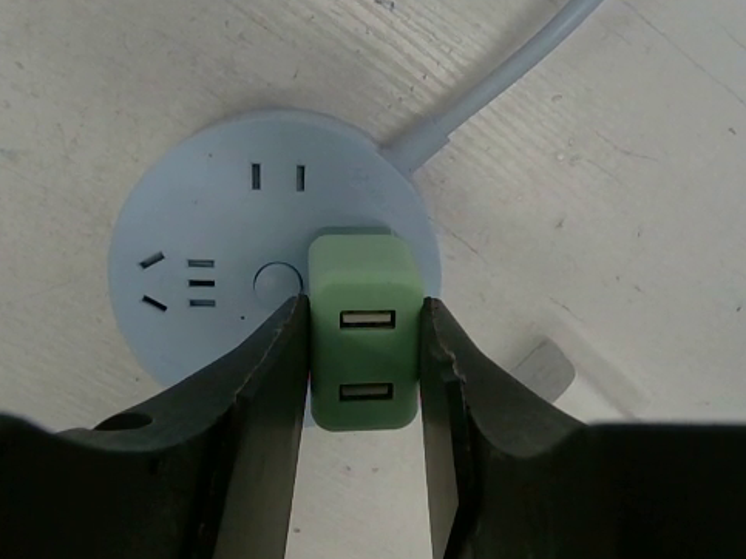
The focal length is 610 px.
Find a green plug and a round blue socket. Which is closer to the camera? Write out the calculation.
Green plug: at (365, 348), depth ≈ 13.6 cm
Round blue socket: at (206, 267), depth ≈ 18.1 cm
Depths: 13.6 < 18.1
Closer: green plug
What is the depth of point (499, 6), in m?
0.19
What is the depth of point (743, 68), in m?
0.21
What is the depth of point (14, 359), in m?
0.21
